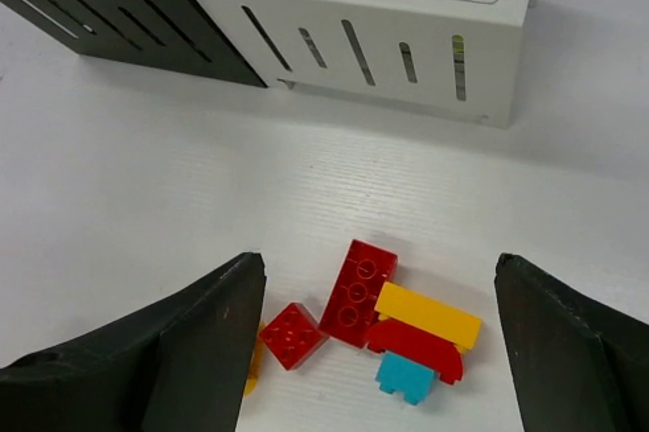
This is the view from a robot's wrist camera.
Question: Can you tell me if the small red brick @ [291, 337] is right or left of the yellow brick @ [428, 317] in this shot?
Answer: left

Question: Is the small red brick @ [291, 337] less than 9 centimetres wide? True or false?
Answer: true

